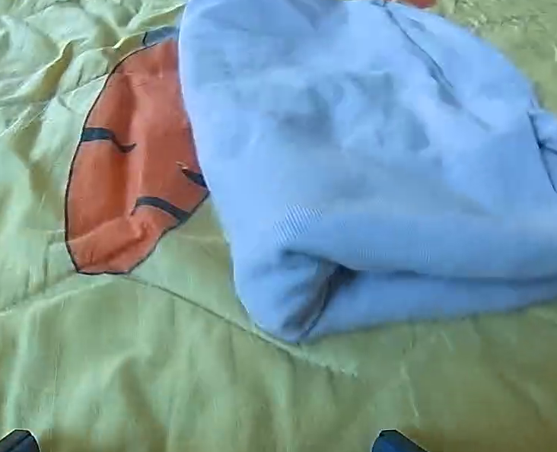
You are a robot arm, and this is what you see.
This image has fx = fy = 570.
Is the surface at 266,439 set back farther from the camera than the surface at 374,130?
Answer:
no
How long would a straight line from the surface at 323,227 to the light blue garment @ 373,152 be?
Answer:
65 millimetres
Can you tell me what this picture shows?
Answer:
A folded light blue piece of fabric lies on a yellow-green quilted cover with an orange printed shape with dark stripes, and two dark gripper tips show at the bottom edge.
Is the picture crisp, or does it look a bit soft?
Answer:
A bit soft
